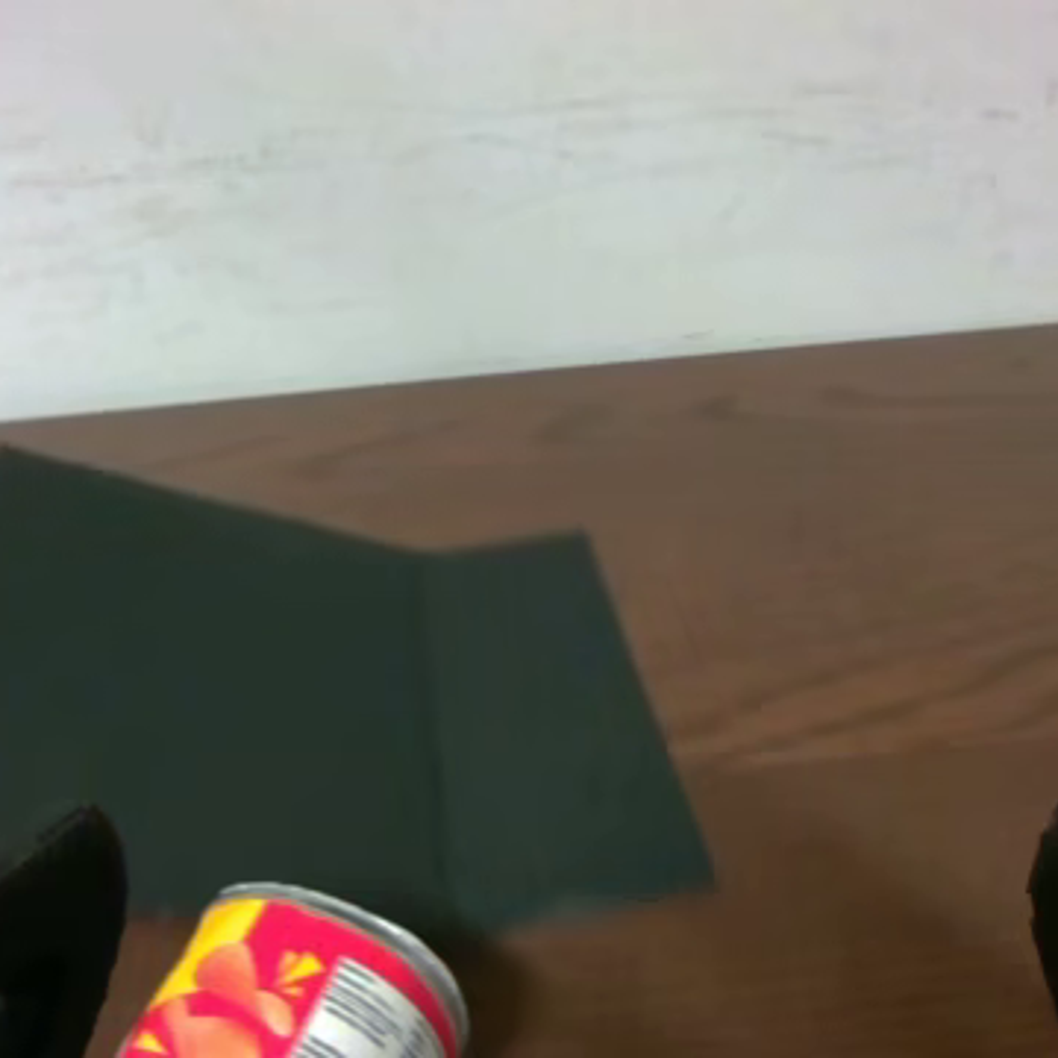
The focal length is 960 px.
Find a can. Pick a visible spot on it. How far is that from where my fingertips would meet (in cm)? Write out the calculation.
Where the fingertips would meet: pixel (562, 875), depth ~ 9.5 cm
Can: pixel (310, 980), depth ~ 19.1 cm
Forward = object depth - fingertip depth = 19.1 - 9.5 = 9.6 cm
Right of the fingertips ~ -5.1 cm
Down from the fingertips ~ 5.7 cm
Distance = sqrt(forward**2 + right**2 + down**2) = sqrt(9.6**2 + (-5.1)**2 + 5.7**2) = 12.3 cm
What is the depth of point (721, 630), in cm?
37.8
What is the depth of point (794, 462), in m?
0.48
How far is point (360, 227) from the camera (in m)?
0.57
